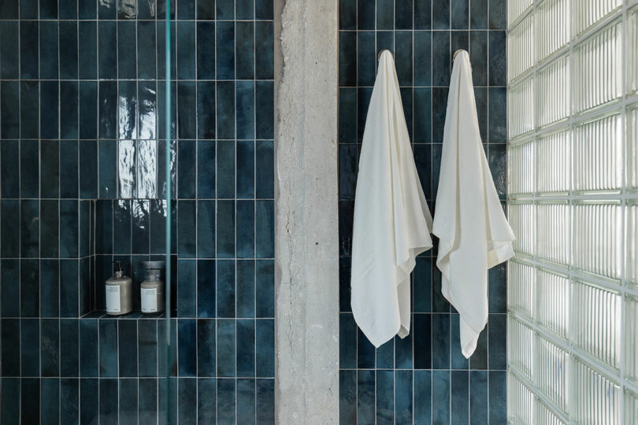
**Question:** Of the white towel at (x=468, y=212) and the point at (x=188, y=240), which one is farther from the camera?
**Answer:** point at (x=188, y=240)

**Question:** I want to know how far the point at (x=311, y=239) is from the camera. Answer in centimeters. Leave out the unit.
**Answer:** 189.9

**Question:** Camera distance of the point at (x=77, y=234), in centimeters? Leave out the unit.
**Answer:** 137.2

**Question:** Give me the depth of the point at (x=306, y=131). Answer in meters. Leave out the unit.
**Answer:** 1.891

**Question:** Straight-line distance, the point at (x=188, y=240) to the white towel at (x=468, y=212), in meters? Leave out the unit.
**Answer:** 1.139

